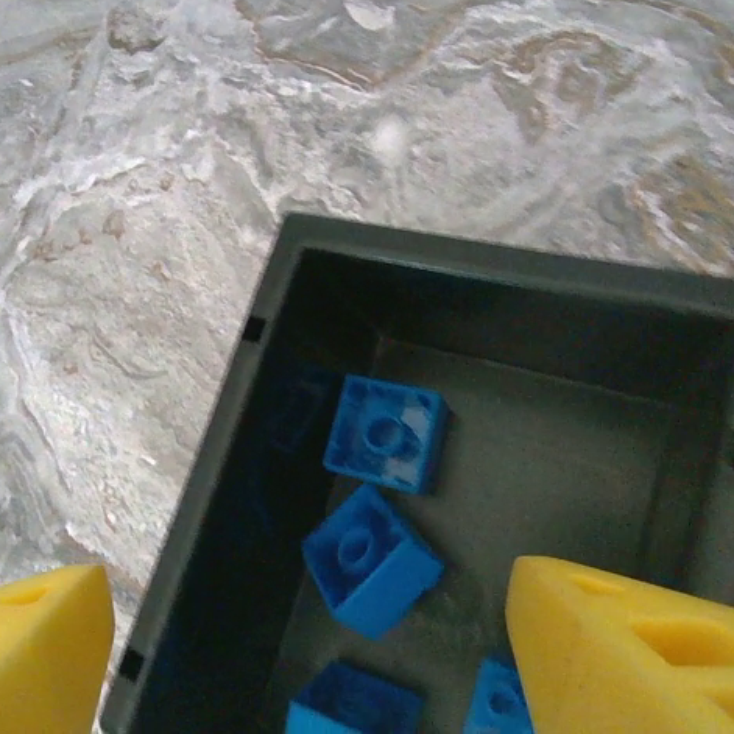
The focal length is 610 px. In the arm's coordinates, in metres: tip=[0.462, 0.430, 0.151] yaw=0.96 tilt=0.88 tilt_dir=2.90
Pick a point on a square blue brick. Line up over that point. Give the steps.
Square blue brick: pixel (343, 702)
Spot straight below the gripper: (455, 586)
Error right in the image: about -0.031 m
Error up in the image: about -0.031 m
Image right, in the arm's axes = (cos(yaw), sin(yaw)) = (cos(0.96), sin(0.96)) = (0.574, 0.819)
Image up, in the arm's axes = (-sin(yaw), cos(yaw)) = (-0.819, 0.574)
Move = error right * image right + error up * image up = -0.031 * (0.574, 0.819) + (-0.031) * (-0.819, 0.574) = (0.008, -0.043) m
Goal = tip + move = (0.462, 0.430) + (0.008, -0.043) = (0.470, 0.387) m
Distance to move = sqrt(0.008^2 + (-0.043)^2) = 0.044 m
Lined up to begin with (within 0.02 m)? 0.044 >= 0.02, so no
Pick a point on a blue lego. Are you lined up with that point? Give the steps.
Blue lego: pixel (371, 566)
Spot straight below the gripper: (455, 586)
Error right in the image: about -0.021 m
Error up in the image: about 0.006 m
Image right, in the arm's axes = (cos(yaw), sin(yaw)) = (cos(0.96), sin(0.96)) = (0.574, 0.819)
Image up, in the arm's axes = (-sin(yaw), cos(yaw)) = (-0.819, 0.574)
Move = error right * image right + error up * image up = -0.021 * (0.574, 0.819) + 0.006 * (-0.819, 0.574) = (-0.017, -0.014) m
Goal = tip + move = (0.462, 0.430) + (-0.017, -0.014) = (0.445, 0.416) m
Distance to move = sqrt((-0.017)^2 + (-0.014)^2) = 0.022 m
Lined up (within 0.02 m)? 0.022 >= 0.02, so no
